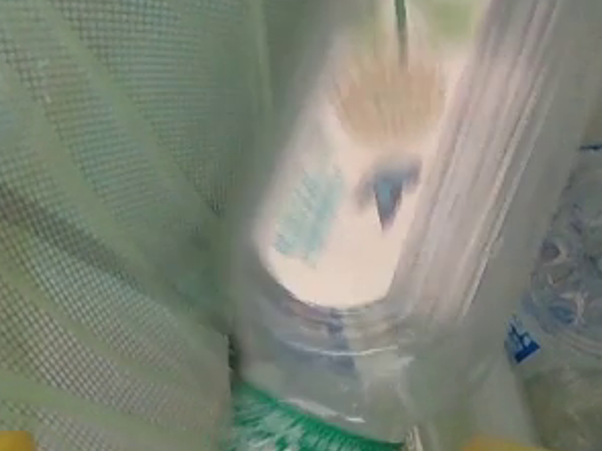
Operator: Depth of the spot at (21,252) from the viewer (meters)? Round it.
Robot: 0.26 meters
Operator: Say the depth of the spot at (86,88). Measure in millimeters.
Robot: 268 millimeters
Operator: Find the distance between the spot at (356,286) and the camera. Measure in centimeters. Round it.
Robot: 19 centimeters
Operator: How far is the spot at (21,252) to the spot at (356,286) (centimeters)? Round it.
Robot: 12 centimeters
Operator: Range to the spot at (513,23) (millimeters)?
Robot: 180 millimeters
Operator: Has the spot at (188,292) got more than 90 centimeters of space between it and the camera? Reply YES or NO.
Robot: NO
